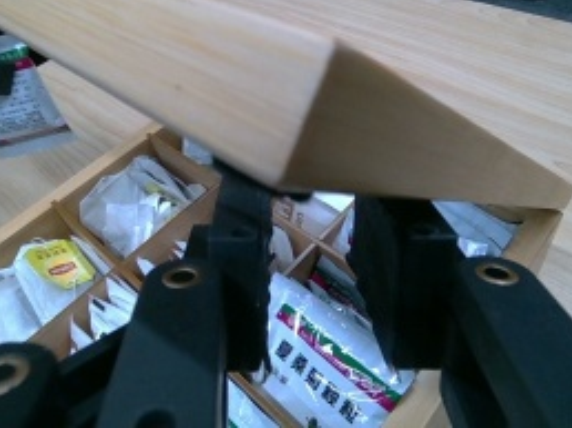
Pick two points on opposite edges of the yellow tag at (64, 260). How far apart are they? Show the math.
True size ~ 2.2 cm
Endpoints: (45, 276), (78, 250)
Apparent size = sqrt((78 - 45)**2 + (276 - 250)**2) = 42 px
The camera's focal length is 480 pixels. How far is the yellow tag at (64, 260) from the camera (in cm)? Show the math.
Depth = focal length * true size / apparent size = 480 * 2.2 / 42 = 25.1 cm
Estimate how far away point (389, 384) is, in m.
0.173
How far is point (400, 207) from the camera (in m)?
0.081
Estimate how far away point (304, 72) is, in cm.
4.5
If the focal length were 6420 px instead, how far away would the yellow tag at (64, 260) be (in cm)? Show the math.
Depth = focal length * true size / apparent size = 6420 * 2.2 / 42 = 336.3 cm
